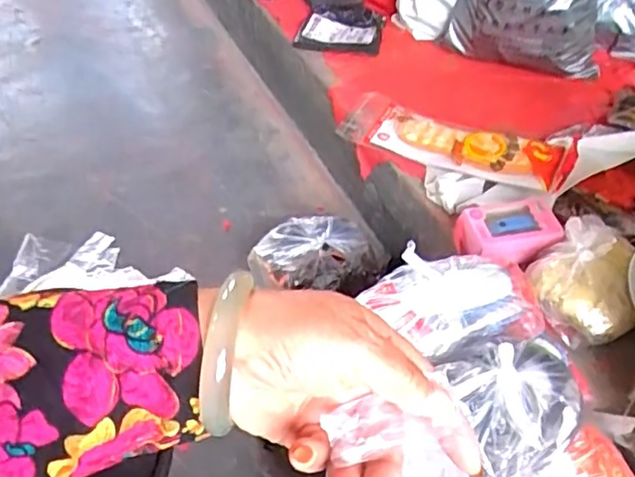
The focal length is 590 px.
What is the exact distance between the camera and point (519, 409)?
50.2 cm

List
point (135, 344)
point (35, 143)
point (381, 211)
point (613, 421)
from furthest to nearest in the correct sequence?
1. point (35, 143)
2. point (381, 211)
3. point (613, 421)
4. point (135, 344)

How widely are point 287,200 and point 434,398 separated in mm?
825

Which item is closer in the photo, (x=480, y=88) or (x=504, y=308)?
(x=504, y=308)

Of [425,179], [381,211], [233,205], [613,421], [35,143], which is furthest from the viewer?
[35,143]

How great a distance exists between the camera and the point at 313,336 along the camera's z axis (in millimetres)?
251

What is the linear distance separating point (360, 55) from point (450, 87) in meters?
0.166

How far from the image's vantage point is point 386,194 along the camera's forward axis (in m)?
0.907

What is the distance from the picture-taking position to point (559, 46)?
930mm

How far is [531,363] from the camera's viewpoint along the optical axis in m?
0.537

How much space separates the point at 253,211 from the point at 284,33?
33.5 centimetres

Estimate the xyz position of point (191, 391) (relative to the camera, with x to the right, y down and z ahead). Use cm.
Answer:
(-5.6, 6.8, 26.0)

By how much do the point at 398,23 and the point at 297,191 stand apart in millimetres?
347

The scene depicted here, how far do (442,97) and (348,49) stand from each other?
0.183 meters

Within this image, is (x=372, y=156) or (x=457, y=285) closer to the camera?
(x=457, y=285)

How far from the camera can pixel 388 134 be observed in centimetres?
87.9

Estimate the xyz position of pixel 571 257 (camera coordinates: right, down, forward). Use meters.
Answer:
(0.284, 0.022, 0.660)

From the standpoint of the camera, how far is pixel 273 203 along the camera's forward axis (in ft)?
3.530

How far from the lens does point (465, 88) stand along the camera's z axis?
0.990m

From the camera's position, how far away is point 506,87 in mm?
976

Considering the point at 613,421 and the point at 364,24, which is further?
the point at 364,24

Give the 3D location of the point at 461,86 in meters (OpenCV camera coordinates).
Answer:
(0.243, -0.257, 0.993)

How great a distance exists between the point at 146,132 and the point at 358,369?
1056mm
